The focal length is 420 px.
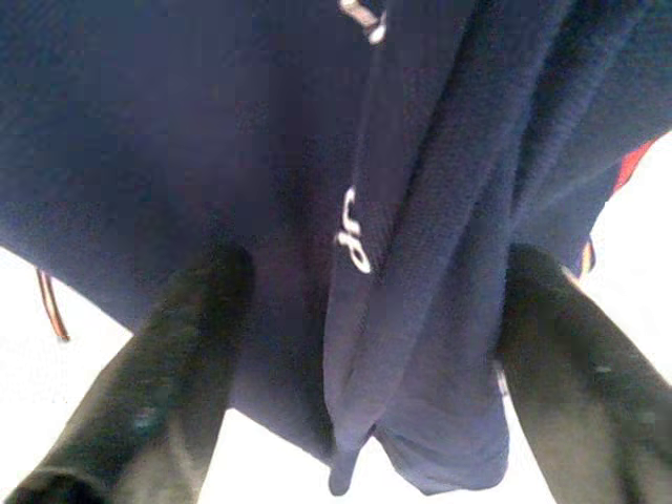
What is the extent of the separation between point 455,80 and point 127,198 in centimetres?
6.8

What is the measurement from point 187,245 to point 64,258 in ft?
0.087

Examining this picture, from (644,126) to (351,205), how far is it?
0.154 ft

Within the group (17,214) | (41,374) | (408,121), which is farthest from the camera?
(41,374)

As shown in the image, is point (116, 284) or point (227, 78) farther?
point (116, 284)

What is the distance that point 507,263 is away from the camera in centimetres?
7.2

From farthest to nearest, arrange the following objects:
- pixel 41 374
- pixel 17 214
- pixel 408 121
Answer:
pixel 41 374, pixel 17 214, pixel 408 121

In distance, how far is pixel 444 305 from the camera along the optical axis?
0.073m

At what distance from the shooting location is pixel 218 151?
0.086m

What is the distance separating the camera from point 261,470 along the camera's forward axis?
694 mm

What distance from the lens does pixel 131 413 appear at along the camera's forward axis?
5.4 centimetres

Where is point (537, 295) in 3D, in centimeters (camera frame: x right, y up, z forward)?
(3.4, -0.7, 7.3)

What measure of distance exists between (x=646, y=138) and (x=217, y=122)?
7.6cm

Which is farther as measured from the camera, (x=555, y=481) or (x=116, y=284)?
(x=116, y=284)

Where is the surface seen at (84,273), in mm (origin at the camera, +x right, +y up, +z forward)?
(-59, -5, 96)

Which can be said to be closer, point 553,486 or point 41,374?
point 553,486

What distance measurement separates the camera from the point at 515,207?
0.062 metres

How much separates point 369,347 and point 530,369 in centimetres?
3.0

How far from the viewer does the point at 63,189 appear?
7.9 centimetres

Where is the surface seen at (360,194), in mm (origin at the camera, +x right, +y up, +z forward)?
(3, 9, 65)

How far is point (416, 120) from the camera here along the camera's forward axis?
56 mm

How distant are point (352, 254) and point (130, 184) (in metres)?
0.049

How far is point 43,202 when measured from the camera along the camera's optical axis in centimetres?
7.9
